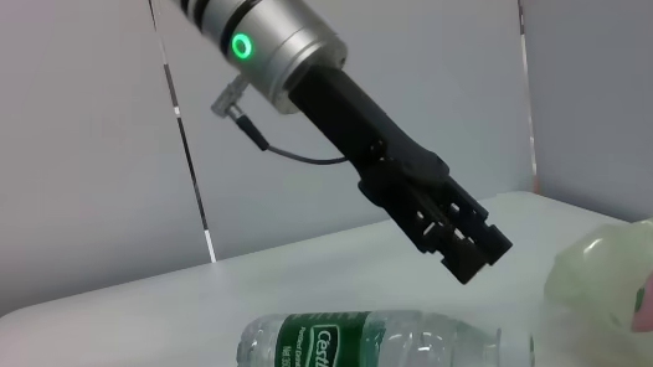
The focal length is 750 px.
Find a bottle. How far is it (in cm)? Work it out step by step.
Location: (385, 361)
Endpoints: (237, 363), (533, 360)
Apparent size = √((533 − 237)² + (363 − 360)²) = 296 px
True size ≈ 17.9 cm
Distance from the camera = focal length × true size ÷ apparent size = 750 × 17.9 ÷ 296 = 45.4 cm
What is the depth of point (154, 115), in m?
0.79
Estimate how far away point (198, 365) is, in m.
0.57
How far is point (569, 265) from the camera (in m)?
0.52
